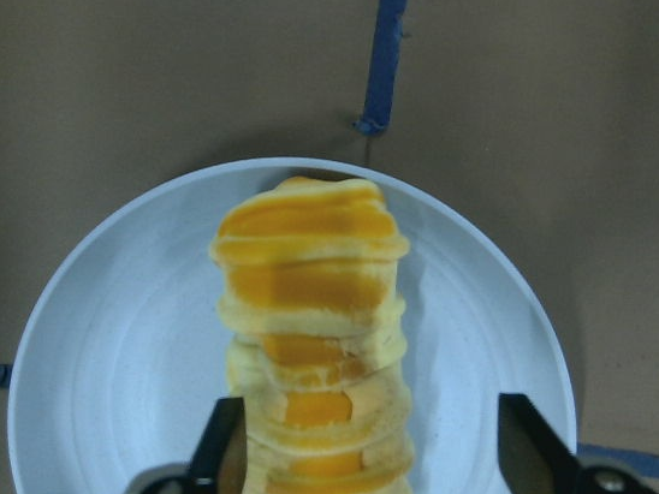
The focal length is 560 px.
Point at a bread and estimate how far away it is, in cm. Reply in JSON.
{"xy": [308, 289], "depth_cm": 17.4}
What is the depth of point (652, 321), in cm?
21.5
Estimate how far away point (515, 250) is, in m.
0.215
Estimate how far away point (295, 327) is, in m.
0.172
